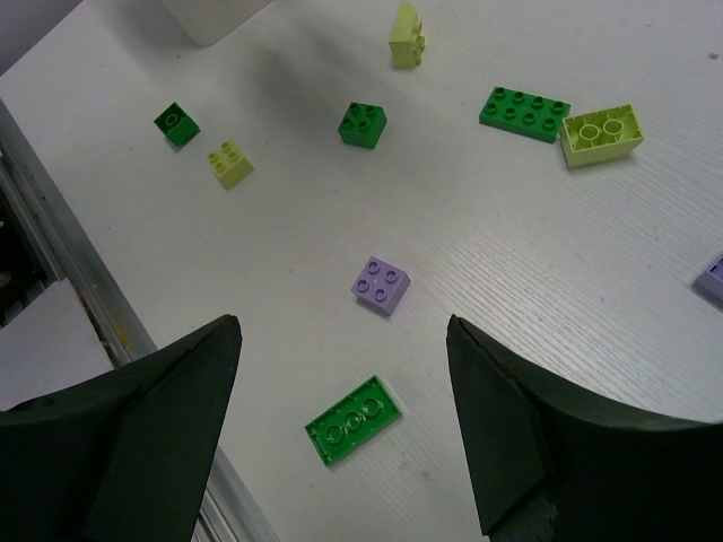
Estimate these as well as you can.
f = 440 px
Question: Seen from behind a backlit sign showing this photo, does the yellow-green lego at (599, 136) appear to the left or right of the lavender brick at (382, 282)?
Answer: left

Question: Suppose the long green lego at (367, 409) is moved to where the dark green lego at (523, 113) now sits. Which way does it go in the image, right or left?
Answer: right

